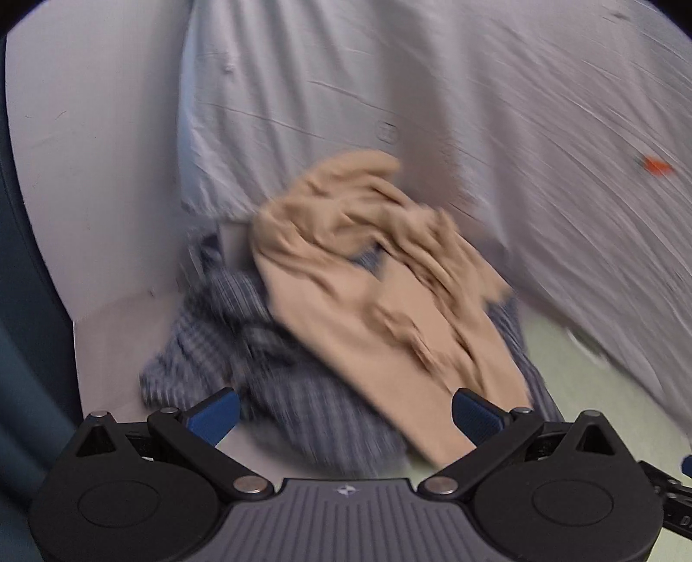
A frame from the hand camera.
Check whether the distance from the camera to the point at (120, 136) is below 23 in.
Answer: yes
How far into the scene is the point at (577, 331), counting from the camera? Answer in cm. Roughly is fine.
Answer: 44 cm
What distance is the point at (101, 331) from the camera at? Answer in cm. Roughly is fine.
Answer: 32 cm
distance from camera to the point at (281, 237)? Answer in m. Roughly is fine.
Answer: 0.28 m
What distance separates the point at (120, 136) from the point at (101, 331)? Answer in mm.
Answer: 234 mm
